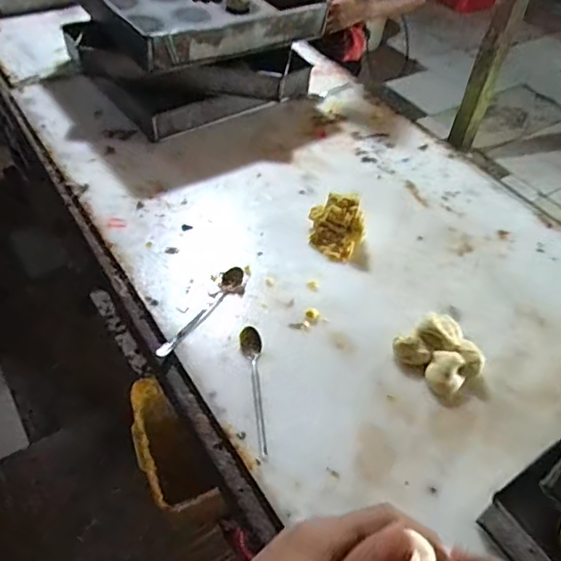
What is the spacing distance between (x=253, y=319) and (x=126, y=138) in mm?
508

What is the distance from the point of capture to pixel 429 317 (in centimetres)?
73.4

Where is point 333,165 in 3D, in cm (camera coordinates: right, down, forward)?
(10.4, -22.6, 105.0)

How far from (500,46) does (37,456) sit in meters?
2.35

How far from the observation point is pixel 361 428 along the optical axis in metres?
0.70

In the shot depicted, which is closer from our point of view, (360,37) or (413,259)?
(413,259)

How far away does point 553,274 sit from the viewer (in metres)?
0.89

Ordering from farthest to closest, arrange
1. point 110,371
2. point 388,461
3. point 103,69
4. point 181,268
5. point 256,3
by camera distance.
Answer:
point 110,371
point 256,3
point 103,69
point 181,268
point 388,461

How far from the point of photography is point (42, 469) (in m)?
1.54

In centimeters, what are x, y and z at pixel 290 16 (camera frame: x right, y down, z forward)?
(1.9, -51.3, 103.8)

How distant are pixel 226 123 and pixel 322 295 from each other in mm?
507

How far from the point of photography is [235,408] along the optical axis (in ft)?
2.23

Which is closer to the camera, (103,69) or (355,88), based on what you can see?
(103,69)

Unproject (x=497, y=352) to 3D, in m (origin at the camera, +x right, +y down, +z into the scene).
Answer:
(0.313, 0.104, 0.770)

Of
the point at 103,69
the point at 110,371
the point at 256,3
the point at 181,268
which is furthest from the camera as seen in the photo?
the point at 110,371

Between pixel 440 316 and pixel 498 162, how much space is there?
86.39 inches

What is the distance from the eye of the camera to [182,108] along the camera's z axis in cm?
102.8

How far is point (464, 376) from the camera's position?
713 millimetres

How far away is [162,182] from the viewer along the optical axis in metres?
1.09

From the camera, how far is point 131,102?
1.04 meters

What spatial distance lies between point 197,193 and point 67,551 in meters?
1.04

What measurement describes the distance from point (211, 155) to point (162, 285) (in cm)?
44.7

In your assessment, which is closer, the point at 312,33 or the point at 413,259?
the point at 413,259
